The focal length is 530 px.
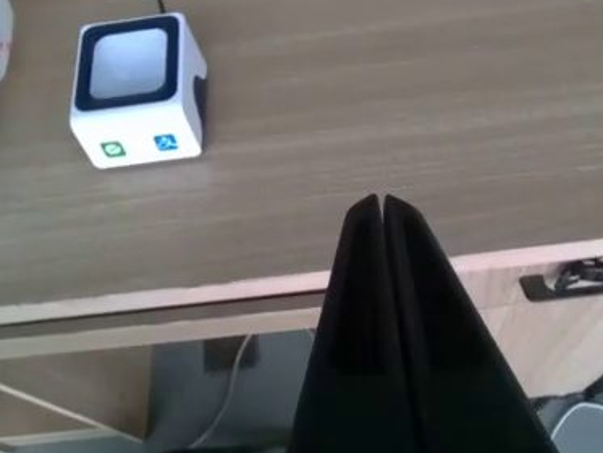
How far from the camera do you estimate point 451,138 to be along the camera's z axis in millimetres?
423

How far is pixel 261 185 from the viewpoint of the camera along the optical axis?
421mm

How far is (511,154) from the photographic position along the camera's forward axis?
16.04 inches

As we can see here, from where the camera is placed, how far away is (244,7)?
1.757 feet

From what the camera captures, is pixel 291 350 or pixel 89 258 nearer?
pixel 89 258

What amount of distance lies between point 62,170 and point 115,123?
0.07 m

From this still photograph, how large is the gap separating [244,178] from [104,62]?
148 millimetres

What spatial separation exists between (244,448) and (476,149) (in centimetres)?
76.0

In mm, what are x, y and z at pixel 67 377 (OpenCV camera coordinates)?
(-369, 239, 844)

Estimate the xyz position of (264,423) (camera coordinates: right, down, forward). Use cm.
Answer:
(-6.9, 36.7, 98.0)

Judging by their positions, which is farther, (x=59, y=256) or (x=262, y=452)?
(x=262, y=452)

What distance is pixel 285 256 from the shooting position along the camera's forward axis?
38.7 cm

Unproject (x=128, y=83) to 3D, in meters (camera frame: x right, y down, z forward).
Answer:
(-0.137, -0.114, 0.430)

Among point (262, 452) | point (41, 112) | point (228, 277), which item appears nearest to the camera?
point (228, 277)

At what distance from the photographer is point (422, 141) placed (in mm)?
424

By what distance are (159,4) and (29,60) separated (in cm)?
13.7

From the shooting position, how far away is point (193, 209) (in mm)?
416

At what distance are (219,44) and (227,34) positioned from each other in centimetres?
1.4

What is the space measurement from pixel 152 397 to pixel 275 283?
761 millimetres

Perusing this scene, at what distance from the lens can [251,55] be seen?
49.9 centimetres

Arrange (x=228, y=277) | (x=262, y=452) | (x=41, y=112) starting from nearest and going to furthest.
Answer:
(x=228, y=277) < (x=41, y=112) < (x=262, y=452)

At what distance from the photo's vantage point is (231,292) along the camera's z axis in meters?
0.39

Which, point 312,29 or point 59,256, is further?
point 312,29
